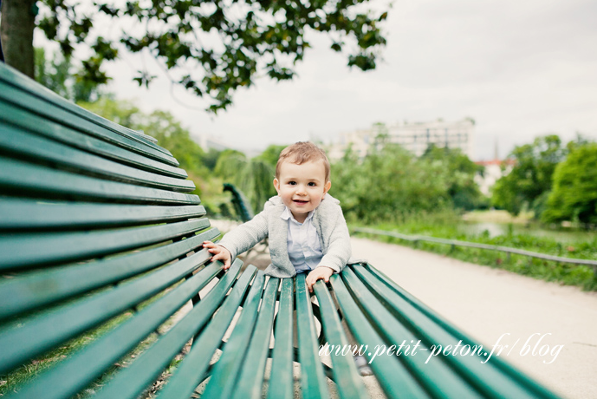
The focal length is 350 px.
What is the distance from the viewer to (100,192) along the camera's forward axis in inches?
31.5

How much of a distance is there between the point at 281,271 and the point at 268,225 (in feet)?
0.90

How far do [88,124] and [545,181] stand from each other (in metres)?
42.0

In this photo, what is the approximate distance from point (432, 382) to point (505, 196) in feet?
137

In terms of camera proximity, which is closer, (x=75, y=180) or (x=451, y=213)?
(x=75, y=180)

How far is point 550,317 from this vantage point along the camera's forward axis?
2.99 metres

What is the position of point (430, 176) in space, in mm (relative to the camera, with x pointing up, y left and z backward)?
(1035, -5942, -15789)

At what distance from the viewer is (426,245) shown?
6.83 m

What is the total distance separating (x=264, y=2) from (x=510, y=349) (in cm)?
464

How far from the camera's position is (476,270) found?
16.3 feet

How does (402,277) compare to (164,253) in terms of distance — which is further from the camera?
(402,277)

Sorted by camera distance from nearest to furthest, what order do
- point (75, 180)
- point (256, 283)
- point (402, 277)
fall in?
point (75, 180) < point (256, 283) < point (402, 277)

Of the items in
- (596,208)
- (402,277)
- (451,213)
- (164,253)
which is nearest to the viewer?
(164,253)

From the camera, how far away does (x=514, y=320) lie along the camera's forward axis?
9.70ft

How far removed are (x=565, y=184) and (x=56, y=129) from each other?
2883 cm

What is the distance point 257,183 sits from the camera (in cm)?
653

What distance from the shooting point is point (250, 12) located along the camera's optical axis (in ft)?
15.1

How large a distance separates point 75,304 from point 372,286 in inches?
41.7

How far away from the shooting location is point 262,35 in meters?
4.81

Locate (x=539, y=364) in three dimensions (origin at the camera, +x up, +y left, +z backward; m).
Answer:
(-1.05, -1.53, -2.23)

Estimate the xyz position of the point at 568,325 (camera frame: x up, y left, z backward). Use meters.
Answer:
(-1.01, -2.17, -2.82)

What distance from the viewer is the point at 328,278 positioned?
59.8 inches
